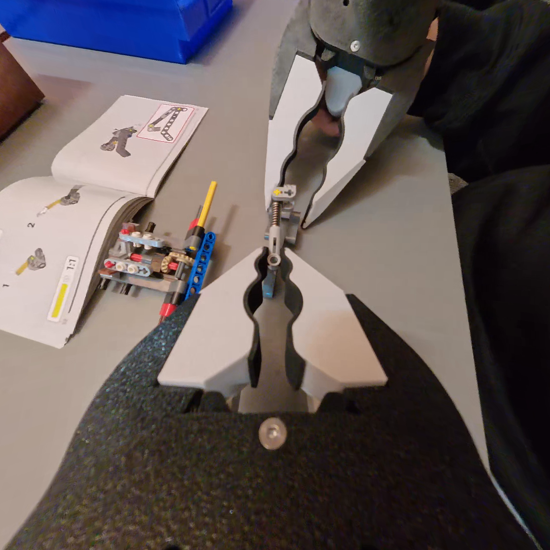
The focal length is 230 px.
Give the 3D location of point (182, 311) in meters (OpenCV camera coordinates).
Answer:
(-0.035, 0.014, 0.087)

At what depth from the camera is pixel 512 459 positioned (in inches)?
5.70

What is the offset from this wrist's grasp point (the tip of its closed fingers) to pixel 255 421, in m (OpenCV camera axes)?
(-0.004, 0.047, -0.101)

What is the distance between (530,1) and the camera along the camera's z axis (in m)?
0.17

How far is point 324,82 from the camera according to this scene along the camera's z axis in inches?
6.06

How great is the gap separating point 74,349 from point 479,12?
1.239ft

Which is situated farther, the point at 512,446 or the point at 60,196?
the point at 60,196

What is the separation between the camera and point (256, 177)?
220mm

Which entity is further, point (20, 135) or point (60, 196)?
point (20, 135)

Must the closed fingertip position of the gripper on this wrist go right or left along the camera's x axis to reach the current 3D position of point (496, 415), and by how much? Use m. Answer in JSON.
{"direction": "right", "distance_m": 0.147}

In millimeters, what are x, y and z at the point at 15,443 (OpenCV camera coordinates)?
(-150, 97, 133)

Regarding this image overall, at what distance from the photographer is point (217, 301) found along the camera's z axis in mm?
93

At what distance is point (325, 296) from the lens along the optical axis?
95 millimetres

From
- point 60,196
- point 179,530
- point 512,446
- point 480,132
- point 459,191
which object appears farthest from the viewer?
point 459,191

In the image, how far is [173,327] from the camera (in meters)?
0.08

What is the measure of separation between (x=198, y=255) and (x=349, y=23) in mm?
172

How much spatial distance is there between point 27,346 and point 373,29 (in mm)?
299

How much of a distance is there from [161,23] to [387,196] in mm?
320

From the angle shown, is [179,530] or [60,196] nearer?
[179,530]

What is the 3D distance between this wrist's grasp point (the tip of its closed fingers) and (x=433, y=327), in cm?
12.3

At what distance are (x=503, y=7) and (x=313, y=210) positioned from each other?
208 mm

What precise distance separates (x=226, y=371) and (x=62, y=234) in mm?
182

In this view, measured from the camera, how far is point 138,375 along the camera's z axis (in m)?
0.07

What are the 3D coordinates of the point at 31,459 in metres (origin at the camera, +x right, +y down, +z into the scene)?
(-0.137, 0.104, 0.130)

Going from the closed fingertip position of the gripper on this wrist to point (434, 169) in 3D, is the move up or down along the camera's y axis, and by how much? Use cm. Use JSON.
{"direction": "up", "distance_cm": 8.8}

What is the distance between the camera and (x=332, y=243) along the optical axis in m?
0.19

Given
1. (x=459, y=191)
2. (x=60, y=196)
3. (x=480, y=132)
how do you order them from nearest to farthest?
1. (x=60, y=196)
2. (x=480, y=132)
3. (x=459, y=191)
